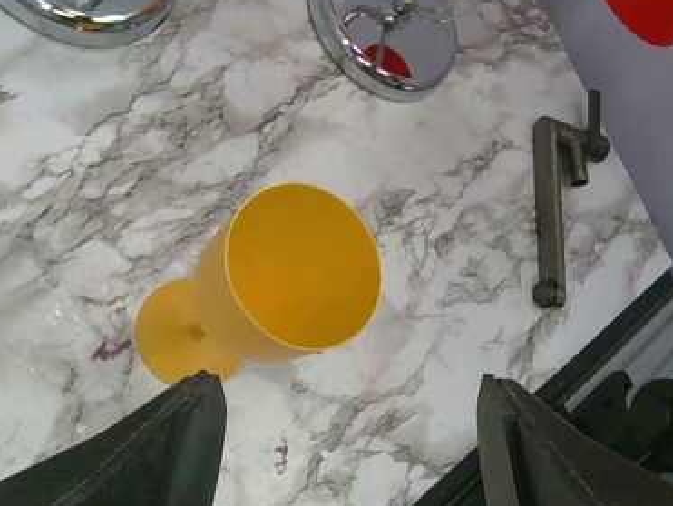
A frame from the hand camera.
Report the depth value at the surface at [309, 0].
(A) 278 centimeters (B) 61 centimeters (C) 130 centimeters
B
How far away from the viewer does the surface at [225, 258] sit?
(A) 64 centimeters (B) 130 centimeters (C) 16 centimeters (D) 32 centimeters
D
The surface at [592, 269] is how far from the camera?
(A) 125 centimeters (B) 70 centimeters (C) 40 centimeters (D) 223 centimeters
B
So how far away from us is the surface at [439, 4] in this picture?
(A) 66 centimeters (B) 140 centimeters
A
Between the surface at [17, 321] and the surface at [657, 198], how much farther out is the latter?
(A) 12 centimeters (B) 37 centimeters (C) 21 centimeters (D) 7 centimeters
B
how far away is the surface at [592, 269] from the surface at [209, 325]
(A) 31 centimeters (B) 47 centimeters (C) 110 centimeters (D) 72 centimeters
B
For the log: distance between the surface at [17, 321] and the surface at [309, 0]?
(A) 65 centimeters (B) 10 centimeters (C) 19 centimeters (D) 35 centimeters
D
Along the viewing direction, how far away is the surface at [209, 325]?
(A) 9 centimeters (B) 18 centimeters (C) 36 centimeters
C
